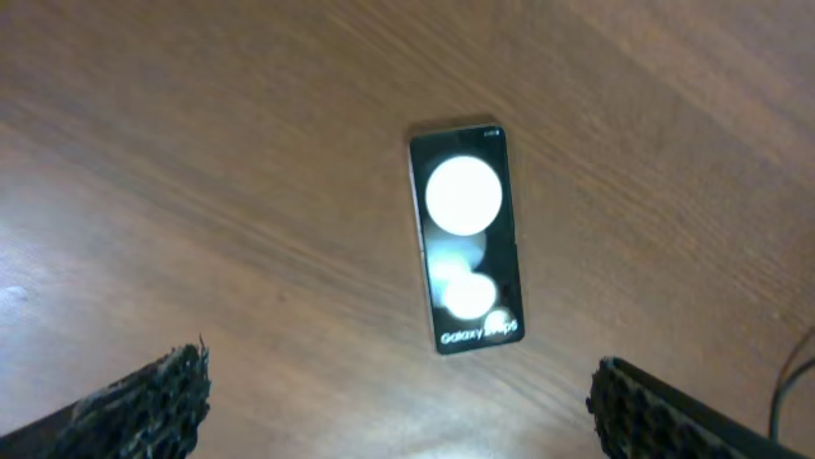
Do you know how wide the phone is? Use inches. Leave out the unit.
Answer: 2.8
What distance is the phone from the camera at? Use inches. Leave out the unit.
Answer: 11.8
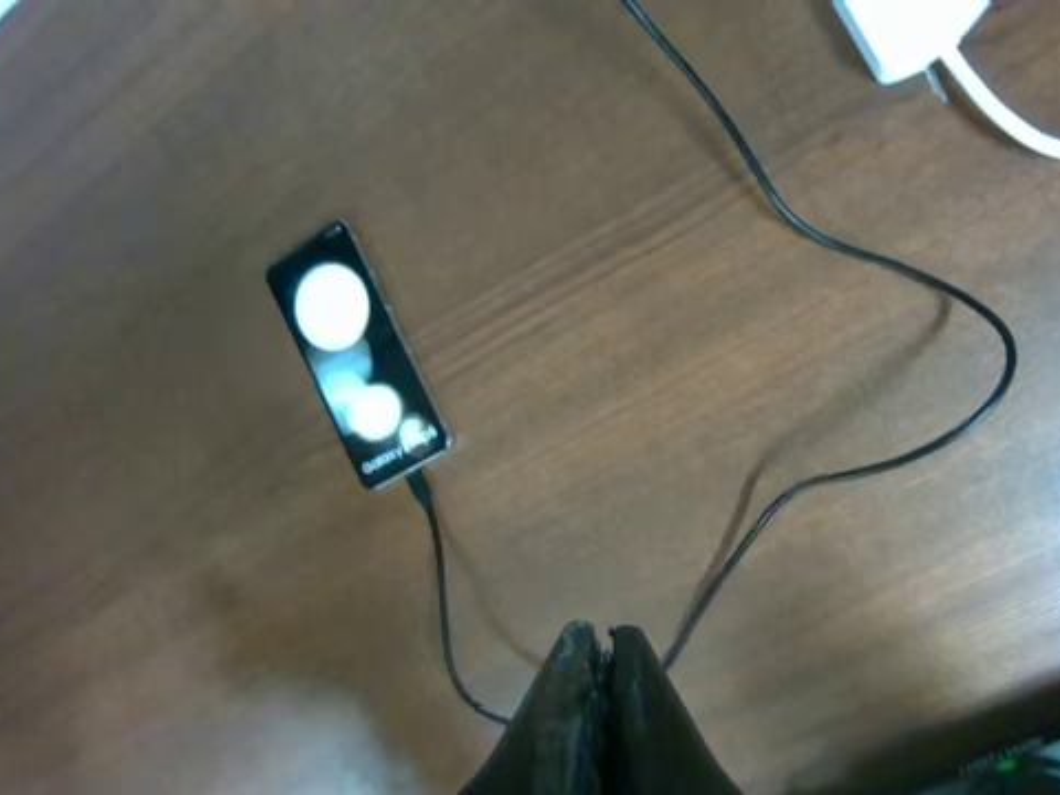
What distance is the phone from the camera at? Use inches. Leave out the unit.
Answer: 18.1
